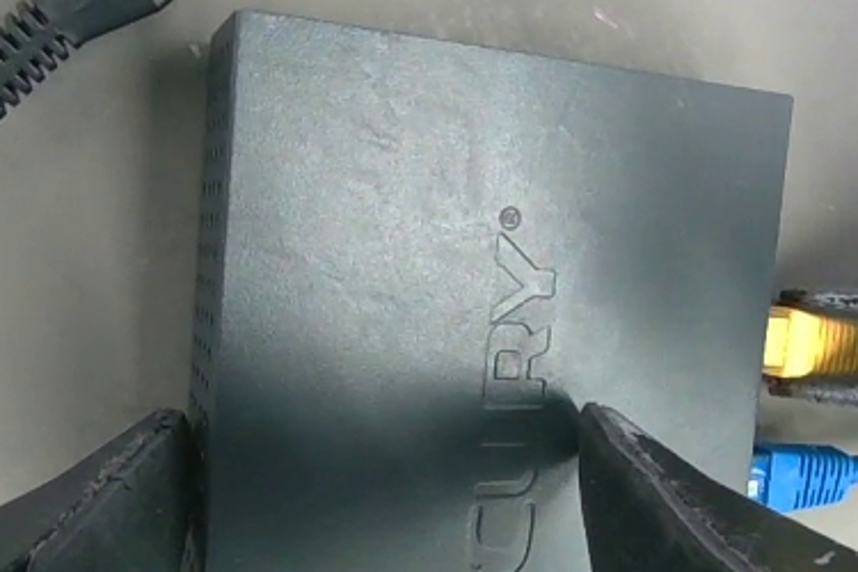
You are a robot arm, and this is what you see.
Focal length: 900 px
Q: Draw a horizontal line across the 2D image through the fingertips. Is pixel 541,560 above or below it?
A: below
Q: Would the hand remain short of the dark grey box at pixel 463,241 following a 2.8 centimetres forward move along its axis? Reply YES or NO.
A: NO
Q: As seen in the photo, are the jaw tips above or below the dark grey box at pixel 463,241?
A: below
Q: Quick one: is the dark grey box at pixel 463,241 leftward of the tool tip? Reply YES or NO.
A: NO
